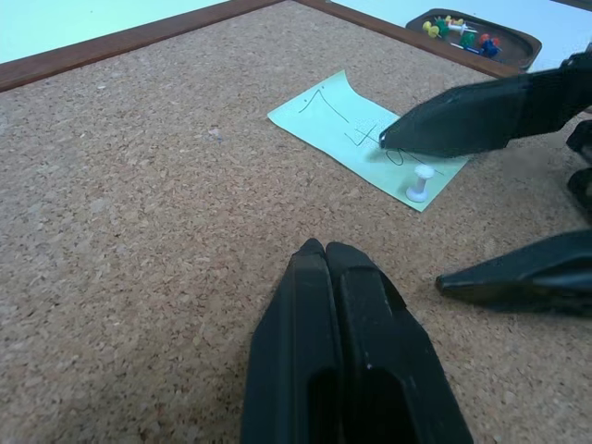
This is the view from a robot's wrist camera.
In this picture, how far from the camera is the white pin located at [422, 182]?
From the look of it, the white pin located at [422, 182] is 0.127 m from the camera.

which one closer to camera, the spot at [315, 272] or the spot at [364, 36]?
Looking at the spot at [315, 272] and the spot at [364, 36], what sits nearer the lens is the spot at [315, 272].

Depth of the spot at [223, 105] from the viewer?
The distance between the lens and the spot at [223, 105] is 0.157 m.

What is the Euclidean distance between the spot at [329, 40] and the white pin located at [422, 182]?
Taking depth into account, the spot at [329, 40] and the white pin located at [422, 182] are 0.138 m apart.

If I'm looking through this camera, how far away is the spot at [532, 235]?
The spot at [532, 235] has a depth from the camera of 0.127 m.

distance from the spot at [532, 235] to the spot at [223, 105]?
The direct distance between the spot at [532, 235] and the spot at [223, 105] works out to 0.130 m.

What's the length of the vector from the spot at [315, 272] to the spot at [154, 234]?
The estimated distance from the spot at [154, 234] to the spot at [315, 272] is 0.055 m.

